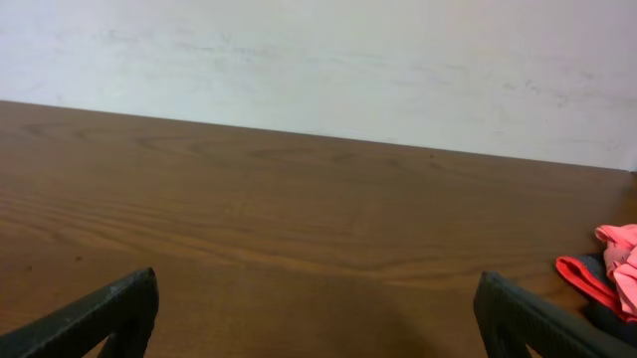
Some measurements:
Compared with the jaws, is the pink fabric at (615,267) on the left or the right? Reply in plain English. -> With the gripper as reference, the pink fabric sits to the right.
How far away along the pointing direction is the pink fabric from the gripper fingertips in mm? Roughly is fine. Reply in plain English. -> The forward distance from the fingertips along the gripper's pointing direction to the pink fabric is 157 millimeters.
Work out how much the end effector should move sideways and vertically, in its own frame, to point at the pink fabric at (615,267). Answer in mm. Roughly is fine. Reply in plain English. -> To line the gripper up with the pink fabric at (615,267) in its own frame, it should move 267 millimeters to the right and 120 millimeters down.
